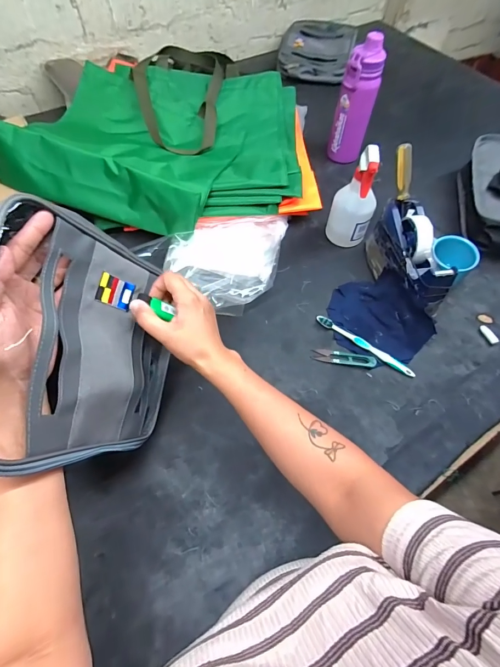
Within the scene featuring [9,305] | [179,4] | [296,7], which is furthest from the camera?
[296,7]

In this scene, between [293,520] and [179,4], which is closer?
[293,520]

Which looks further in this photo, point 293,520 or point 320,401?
point 320,401

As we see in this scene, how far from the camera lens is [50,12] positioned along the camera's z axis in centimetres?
79.8

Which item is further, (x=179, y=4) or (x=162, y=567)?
(x=179, y=4)

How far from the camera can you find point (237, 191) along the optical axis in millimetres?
638

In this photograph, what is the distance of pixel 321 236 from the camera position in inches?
27.56

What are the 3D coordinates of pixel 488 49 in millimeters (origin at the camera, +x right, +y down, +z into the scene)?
(1034, -1231, 1448)

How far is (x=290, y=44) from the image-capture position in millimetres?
1023

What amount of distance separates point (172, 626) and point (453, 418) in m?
0.46

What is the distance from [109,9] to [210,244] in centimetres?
72.8

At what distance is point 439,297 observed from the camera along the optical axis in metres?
0.53

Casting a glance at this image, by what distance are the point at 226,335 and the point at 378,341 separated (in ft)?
0.86

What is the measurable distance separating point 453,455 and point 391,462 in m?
0.09

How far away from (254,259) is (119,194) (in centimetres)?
27.6

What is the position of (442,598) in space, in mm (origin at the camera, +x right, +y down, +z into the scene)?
(122, 168, 212)

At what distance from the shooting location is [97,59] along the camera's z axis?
87.5cm

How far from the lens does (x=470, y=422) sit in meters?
0.51

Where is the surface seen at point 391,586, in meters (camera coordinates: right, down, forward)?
(0.094, 0.168, 0.222)

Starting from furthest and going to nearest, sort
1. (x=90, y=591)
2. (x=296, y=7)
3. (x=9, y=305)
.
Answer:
(x=296, y=7), (x=90, y=591), (x=9, y=305)

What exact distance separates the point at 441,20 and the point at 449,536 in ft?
5.87

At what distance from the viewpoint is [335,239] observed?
0.68 meters

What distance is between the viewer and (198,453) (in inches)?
18.73
